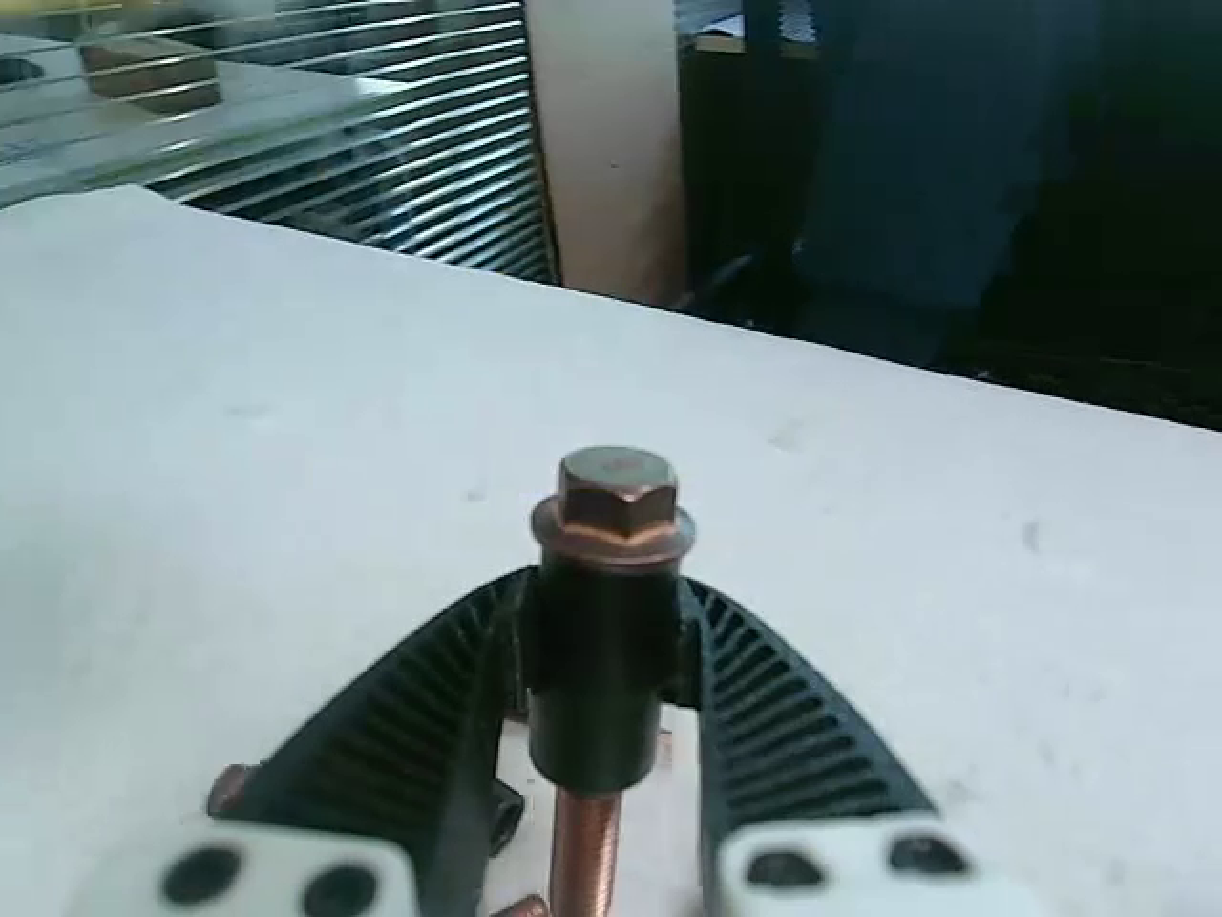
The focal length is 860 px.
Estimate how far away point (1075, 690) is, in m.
0.310
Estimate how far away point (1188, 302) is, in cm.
67.0
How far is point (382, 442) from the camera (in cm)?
43.0
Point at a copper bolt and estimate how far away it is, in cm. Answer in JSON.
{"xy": [583, 831], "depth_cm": 13.8}
